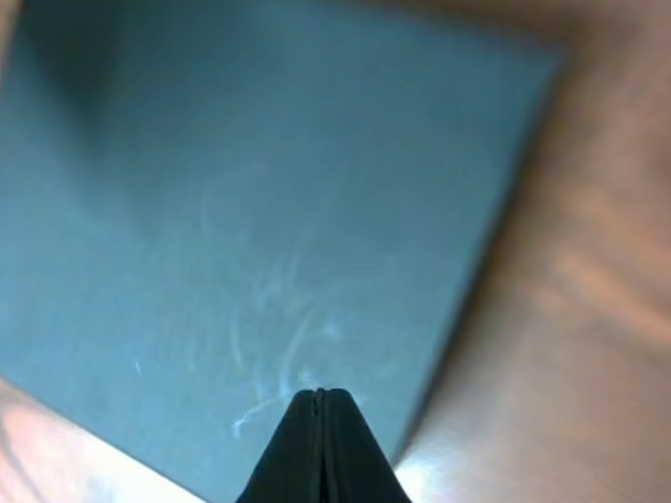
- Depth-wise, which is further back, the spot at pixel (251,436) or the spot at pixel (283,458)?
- That would be the spot at pixel (251,436).
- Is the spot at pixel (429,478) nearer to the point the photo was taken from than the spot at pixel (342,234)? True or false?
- false
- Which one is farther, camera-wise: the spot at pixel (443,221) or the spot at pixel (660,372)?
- The spot at pixel (660,372), I'd say.
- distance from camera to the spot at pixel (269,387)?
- It's 19.2 centimetres away.
